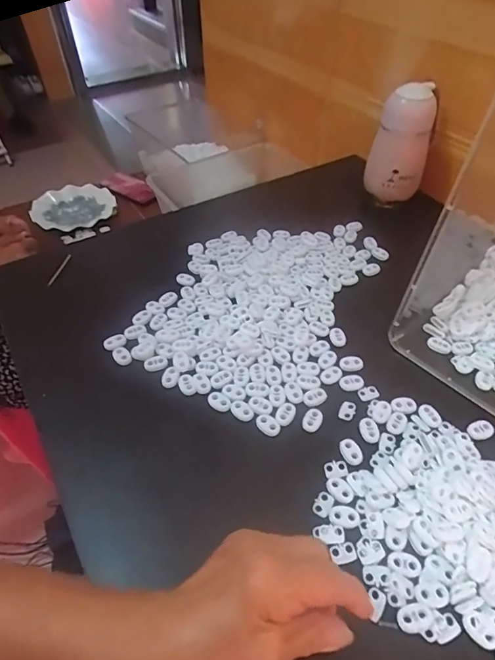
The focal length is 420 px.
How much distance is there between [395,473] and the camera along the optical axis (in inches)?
13.16

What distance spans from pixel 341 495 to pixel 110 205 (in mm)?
918

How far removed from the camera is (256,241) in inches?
21.51

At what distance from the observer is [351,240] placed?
56.0 centimetres

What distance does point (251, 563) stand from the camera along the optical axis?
22.3cm

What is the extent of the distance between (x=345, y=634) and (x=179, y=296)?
1.134 ft

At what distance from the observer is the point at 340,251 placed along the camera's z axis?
0.54 meters

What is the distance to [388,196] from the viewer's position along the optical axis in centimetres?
60.1

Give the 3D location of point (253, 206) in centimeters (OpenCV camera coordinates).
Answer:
(0.9, -20.4, 69.9)

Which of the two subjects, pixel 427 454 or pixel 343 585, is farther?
pixel 427 454

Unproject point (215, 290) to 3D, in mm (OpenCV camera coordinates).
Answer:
(-37, -46, 485)

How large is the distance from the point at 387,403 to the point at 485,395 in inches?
3.69

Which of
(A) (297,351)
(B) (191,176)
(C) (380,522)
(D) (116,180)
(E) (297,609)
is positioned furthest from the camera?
(D) (116,180)

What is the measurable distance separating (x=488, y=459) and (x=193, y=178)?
859 mm

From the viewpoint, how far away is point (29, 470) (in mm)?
1062

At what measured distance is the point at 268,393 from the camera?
39.2cm

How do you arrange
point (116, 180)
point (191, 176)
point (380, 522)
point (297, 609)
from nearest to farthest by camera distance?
1. point (297, 609)
2. point (380, 522)
3. point (191, 176)
4. point (116, 180)

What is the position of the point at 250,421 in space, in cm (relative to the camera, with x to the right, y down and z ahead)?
(0.3, 8.1, 37.5)

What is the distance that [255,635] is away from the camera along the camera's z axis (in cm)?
20.9

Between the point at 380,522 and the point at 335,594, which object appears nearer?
the point at 335,594

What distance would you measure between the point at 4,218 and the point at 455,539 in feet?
3.20

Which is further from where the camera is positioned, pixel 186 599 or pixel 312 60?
pixel 312 60

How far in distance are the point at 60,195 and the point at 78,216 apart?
159 mm
